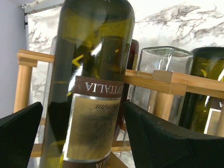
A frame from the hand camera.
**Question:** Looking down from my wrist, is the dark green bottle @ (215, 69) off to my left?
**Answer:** No.

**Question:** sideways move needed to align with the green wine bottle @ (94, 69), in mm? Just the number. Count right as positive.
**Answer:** 11

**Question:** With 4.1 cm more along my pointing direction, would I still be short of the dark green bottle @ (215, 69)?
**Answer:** Yes.

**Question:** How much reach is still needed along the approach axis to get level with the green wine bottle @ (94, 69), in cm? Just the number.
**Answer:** 0.8

